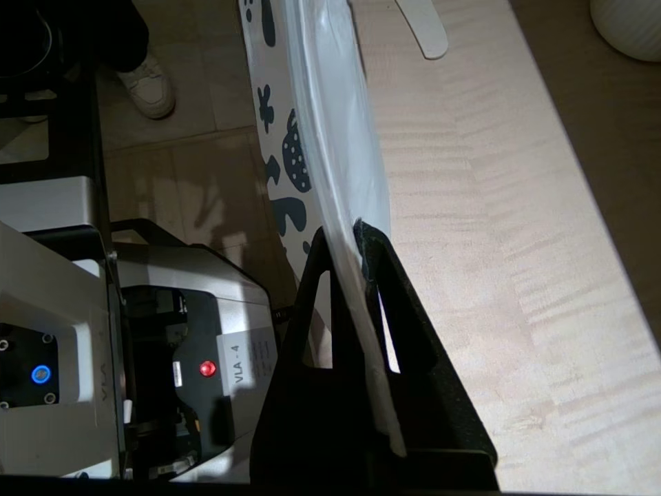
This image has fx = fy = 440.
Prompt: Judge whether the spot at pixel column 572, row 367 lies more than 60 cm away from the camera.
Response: no

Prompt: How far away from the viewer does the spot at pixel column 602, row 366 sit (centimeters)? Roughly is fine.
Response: 29 cm

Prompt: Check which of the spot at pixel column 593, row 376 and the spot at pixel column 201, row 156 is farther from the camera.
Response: the spot at pixel column 201, row 156

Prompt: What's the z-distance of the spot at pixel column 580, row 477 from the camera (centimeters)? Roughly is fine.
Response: 27 cm

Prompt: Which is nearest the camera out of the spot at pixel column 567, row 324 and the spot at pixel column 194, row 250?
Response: the spot at pixel column 567, row 324

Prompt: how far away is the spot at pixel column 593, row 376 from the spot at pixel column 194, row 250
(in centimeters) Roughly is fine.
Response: 68 cm

